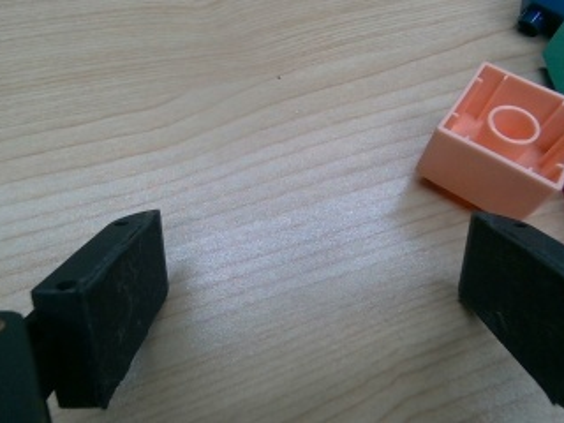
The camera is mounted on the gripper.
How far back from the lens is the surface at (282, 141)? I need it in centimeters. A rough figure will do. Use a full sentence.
The range from the camera to the surface at (282, 141) is 13 cm.
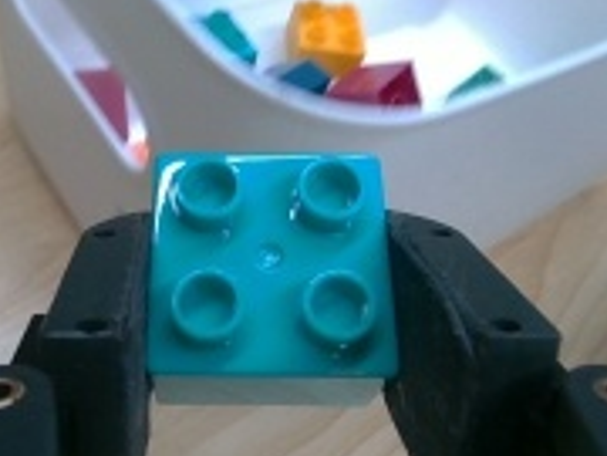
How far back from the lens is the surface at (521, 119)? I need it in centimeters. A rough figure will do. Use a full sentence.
The range from the camera to the surface at (521, 119) is 18 cm.
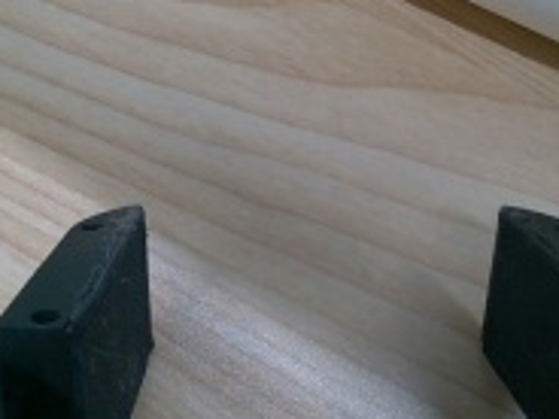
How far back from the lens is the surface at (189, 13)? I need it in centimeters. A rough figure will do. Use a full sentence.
The range from the camera to the surface at (189, 13) is 14 cm.
